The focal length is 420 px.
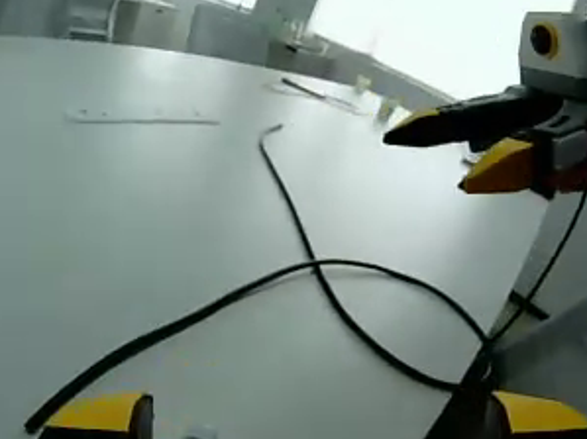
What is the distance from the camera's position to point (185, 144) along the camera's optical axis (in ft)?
1.996

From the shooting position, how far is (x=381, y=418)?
282mm

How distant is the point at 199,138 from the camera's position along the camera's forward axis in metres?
0.647

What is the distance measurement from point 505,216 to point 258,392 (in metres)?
0.913

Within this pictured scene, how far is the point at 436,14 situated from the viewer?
2.414 meters

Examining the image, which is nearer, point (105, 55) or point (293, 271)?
point (293, 271)

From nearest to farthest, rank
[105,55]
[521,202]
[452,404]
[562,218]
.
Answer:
[452,404] < [105,55] < [521,202] < [562,218]

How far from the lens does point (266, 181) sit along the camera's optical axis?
59.6cm

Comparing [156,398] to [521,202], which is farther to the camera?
[521,202]

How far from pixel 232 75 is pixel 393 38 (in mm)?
1873

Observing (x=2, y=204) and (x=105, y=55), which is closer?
(x=2, y=204)

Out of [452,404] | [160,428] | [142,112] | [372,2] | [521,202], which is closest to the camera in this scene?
[160,428]

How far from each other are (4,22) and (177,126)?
2.296 ft

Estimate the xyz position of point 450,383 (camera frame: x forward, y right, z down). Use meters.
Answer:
(0.336, 0.140, 0.149)

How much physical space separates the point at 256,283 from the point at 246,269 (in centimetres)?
2.6

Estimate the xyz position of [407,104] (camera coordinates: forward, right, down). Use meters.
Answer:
(2.608, 0.749, -0.763)

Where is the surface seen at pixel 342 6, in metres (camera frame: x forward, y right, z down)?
(2.848, 0.355, -1.617)

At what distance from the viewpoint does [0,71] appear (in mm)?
596

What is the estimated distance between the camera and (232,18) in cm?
197.4

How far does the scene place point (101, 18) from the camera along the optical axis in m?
2.994

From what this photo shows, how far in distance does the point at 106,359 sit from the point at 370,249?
0.364 m

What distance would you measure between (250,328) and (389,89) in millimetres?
2634

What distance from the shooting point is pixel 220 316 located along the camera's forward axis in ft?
1.060
